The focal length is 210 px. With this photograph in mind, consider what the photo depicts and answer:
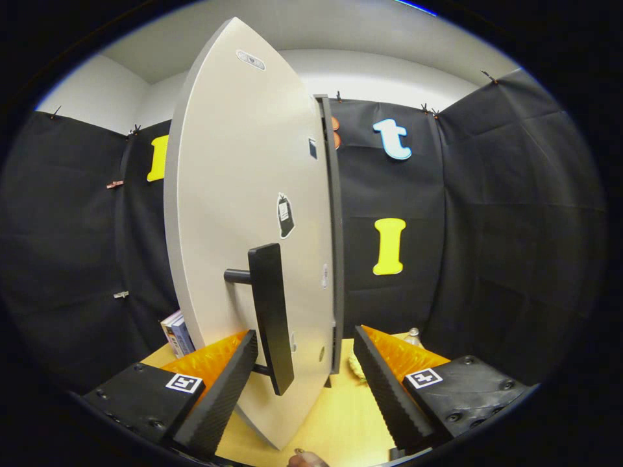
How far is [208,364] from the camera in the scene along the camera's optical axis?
82mm

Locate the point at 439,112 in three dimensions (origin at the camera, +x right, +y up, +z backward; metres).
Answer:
(0.733, 0.799, -0.849)

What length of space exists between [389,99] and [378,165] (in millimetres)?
513

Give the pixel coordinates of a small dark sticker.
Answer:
(285, 215)

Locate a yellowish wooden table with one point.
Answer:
[337, 421]

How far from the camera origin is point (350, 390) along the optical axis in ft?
1.516

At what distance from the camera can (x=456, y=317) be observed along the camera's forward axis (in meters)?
0.833

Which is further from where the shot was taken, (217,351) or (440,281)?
(440,281)

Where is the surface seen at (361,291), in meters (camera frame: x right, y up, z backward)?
(0.240, -0.316, -0.962)

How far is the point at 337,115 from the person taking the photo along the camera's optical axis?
0.903m

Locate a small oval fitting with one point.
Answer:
[250,59]

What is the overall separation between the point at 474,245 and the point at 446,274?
0.768ft

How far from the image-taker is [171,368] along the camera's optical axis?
67 mm

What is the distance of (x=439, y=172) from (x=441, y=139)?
0.242 meters

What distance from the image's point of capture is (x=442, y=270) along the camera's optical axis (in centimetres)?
95.6

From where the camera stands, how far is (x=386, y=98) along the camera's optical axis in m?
0.901

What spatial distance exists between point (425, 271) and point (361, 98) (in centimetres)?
109.9

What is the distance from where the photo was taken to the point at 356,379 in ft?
1.682

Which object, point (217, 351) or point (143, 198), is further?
point (143, 198)

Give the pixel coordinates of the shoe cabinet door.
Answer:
[232, 214]

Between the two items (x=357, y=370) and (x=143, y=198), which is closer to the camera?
(x=357, y=370)

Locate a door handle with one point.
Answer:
(270, 312)
